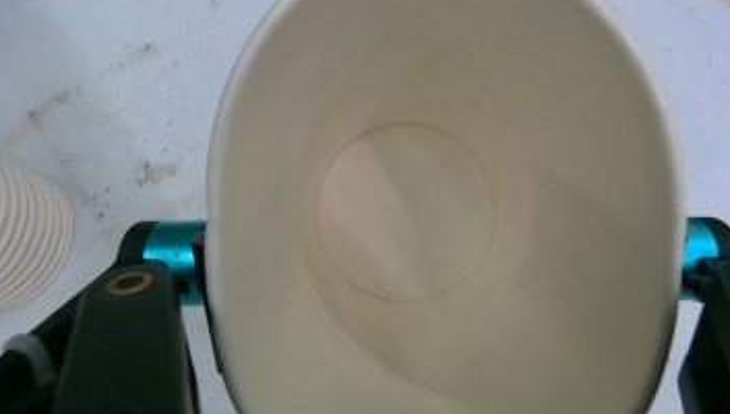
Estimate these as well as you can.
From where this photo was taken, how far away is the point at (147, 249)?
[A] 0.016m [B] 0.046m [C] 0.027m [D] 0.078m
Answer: [D] 0.078m
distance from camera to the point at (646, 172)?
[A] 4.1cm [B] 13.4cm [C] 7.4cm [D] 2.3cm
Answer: [C] 7.4cm
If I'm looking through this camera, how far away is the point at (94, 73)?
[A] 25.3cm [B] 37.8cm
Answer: [A] 25.3cm
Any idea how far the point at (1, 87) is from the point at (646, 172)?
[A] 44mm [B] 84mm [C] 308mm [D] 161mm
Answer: [C] 308mm
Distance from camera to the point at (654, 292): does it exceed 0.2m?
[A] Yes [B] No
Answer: [B] No
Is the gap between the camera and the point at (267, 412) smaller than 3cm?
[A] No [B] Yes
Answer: [A] No
